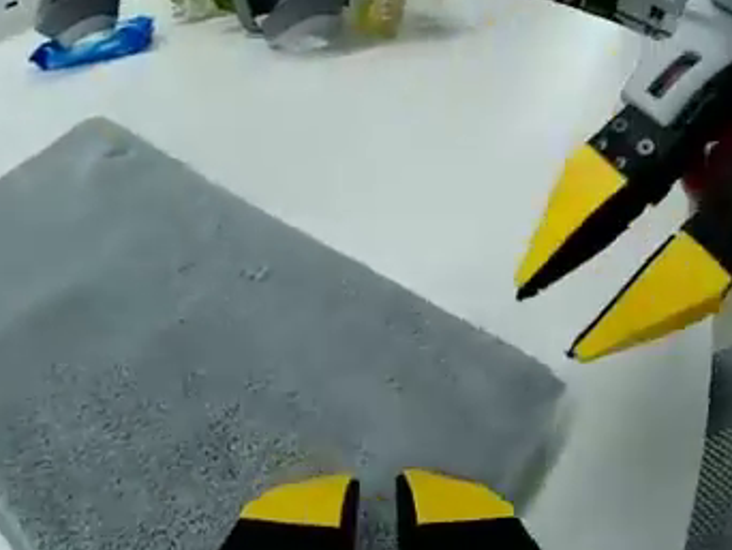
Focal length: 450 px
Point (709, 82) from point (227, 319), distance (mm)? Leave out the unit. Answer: 210
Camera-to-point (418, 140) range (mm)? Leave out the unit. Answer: 333
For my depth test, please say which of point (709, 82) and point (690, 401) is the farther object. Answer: point (690, 401)
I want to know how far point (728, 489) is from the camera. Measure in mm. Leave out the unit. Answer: 136
